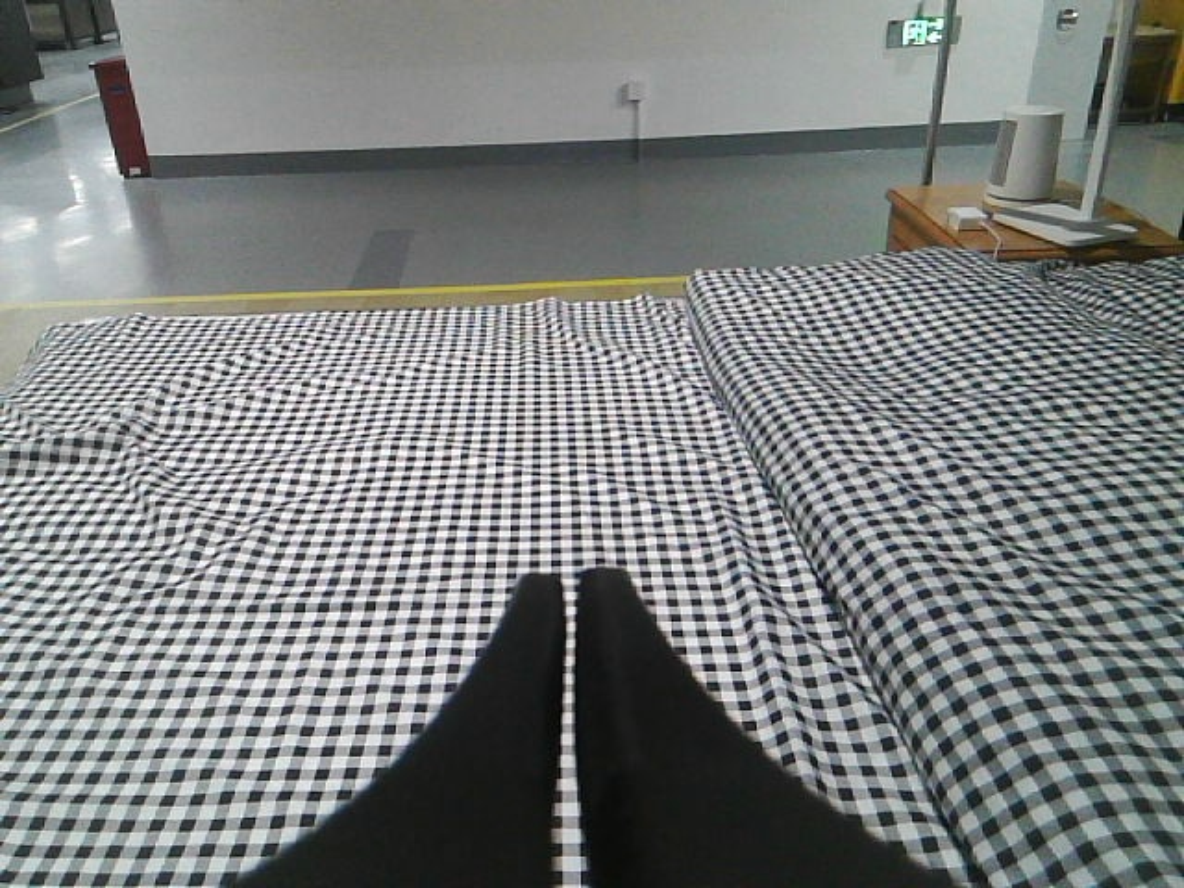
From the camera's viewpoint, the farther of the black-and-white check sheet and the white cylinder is the white cylinder.
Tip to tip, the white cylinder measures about 18 cm.
